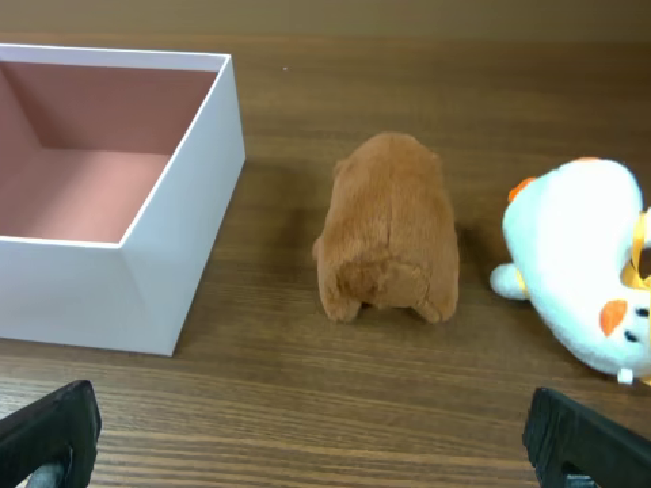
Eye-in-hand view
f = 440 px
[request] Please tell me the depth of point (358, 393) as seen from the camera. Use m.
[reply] 0.235 m
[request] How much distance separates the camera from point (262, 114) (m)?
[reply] 0.429 m
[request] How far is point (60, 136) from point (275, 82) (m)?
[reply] 0.219 m
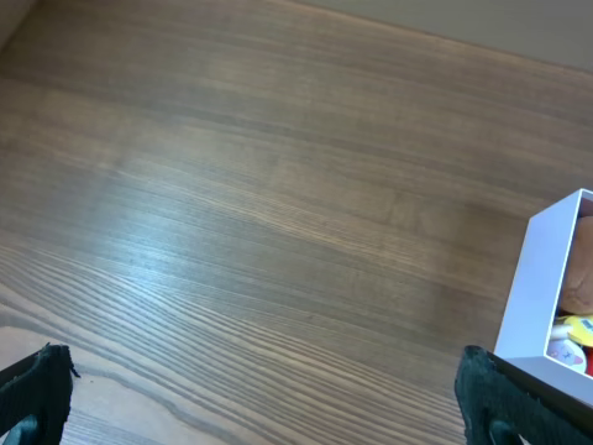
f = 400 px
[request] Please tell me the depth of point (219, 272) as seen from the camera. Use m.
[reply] 0.485 m
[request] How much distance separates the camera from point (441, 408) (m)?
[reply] 0.446 m
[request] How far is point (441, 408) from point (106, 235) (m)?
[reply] 0.443 m
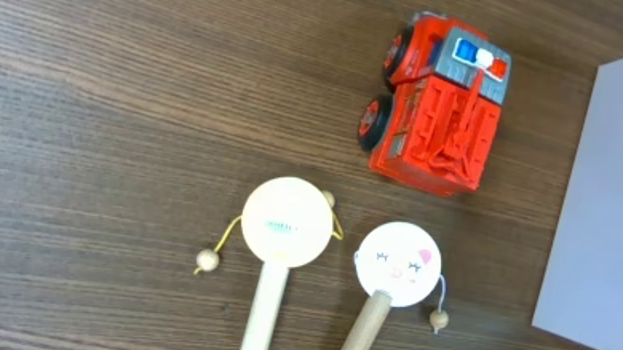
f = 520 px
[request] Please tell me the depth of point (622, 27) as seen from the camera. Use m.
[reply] 0.360 m
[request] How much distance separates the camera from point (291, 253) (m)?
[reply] 0.287 m
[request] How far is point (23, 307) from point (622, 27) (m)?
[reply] 0.419 m
